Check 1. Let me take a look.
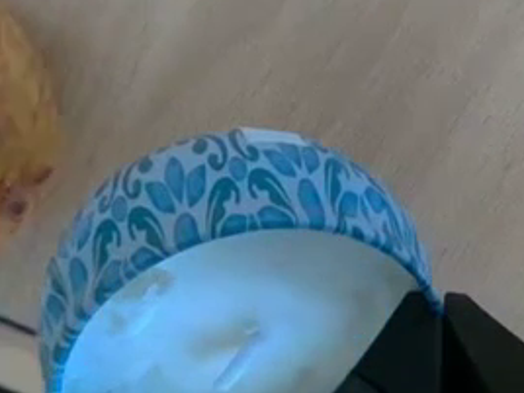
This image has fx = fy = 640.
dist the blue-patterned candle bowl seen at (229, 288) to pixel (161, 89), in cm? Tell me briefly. Estimated: 6.0 cm.
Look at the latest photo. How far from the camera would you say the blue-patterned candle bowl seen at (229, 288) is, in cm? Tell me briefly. Roughly 10.7 cm.
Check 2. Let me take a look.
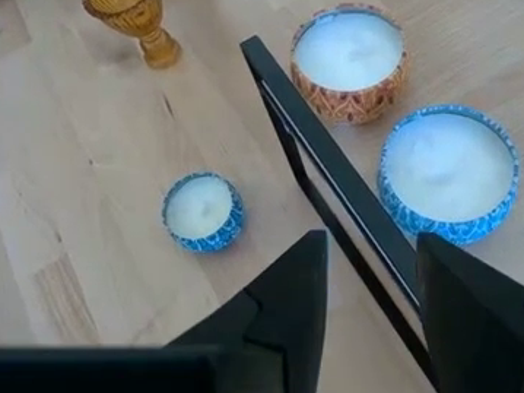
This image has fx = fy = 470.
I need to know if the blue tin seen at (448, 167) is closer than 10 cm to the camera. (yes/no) no
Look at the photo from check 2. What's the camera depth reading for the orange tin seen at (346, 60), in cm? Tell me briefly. About 23.7 cm.
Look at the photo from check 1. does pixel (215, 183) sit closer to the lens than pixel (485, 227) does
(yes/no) yes
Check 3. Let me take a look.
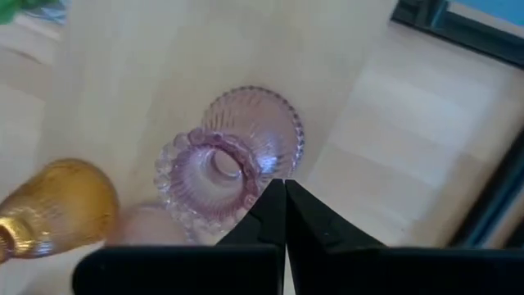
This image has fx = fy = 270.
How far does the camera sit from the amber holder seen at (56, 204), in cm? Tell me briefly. It's about 17.5 cm away.
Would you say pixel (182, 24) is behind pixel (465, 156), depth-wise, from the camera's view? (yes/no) no
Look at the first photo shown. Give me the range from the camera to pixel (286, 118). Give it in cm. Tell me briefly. The camera is 14.7 cm from pixel (286, 118).
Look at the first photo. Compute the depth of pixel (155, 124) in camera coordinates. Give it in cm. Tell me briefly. Roughly 15.2 cm from the viewpoint.
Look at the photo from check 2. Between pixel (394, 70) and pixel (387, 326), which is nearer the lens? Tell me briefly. Pixel (394, 70), I think.
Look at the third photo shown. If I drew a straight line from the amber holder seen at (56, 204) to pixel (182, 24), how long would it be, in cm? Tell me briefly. Somewhere around 14.4 cm.
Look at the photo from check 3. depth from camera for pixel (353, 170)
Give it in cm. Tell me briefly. The camera is 32.0 cm from pixel (353, 170).
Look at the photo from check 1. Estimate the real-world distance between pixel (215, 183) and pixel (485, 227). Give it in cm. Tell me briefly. Roughly 8.0 cm.
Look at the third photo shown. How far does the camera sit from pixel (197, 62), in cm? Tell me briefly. Depth: 17.2 cm.
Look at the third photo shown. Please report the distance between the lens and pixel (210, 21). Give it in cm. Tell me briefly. Pixel (210, 21) sits about 16.6 cm away.
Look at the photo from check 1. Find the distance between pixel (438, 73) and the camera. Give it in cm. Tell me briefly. About 14.1 cm.
